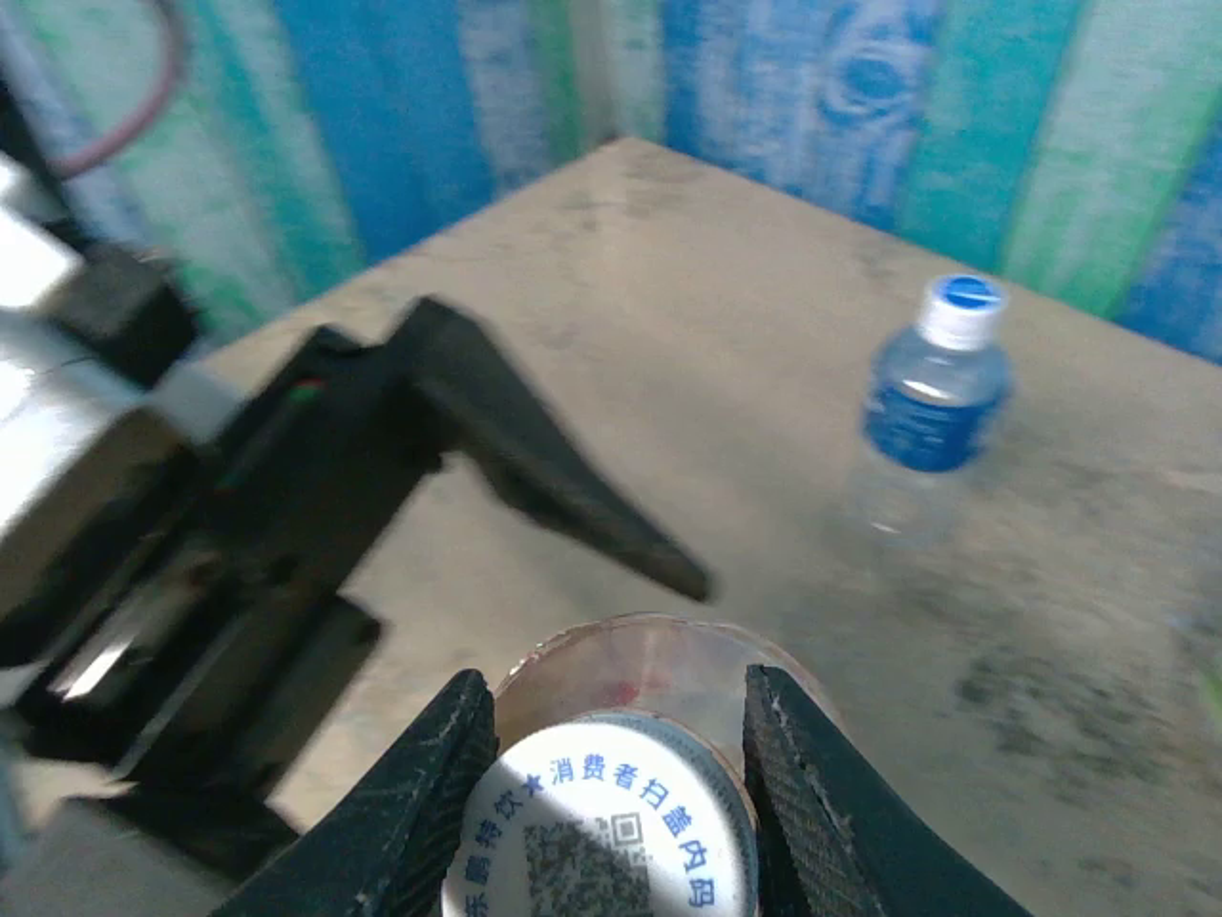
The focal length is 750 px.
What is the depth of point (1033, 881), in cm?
31.4
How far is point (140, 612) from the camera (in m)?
0.14
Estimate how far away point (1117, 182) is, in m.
0.51
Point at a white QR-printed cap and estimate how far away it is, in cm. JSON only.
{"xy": [608, 812], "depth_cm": 7.0}
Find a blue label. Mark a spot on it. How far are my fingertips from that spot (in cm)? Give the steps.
Where the fingertips would meet: at (622, 709), depth ≈ 9.6 cm
Blue label: at (919, 434), depth ≈ 35.9 cm
Forward = object depth − fingertip depth = 35.9 − 9.6 = 26.3 cm
Right of the fingertips ≈ 14.7 cm
Down from the fingertips ≈ -4.2 cm
Total distance = √(forward² + right² + down²) = √(26.3² + 14.7² + (-4.2)²) = 30.4 cm
